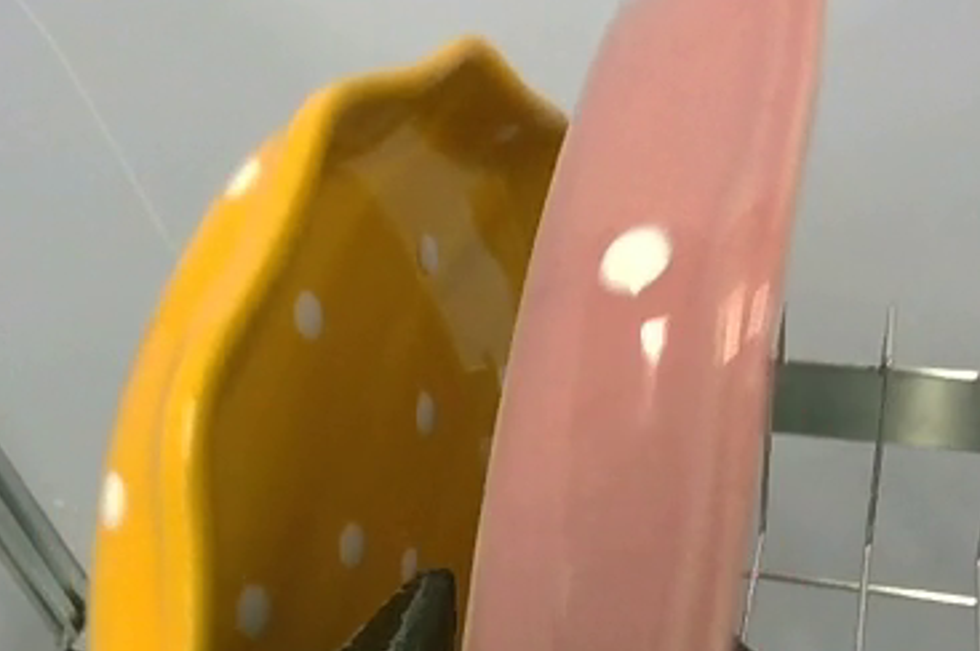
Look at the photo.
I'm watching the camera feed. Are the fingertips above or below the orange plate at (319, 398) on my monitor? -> Below.
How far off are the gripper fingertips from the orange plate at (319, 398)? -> Approx. 0.042 meters.
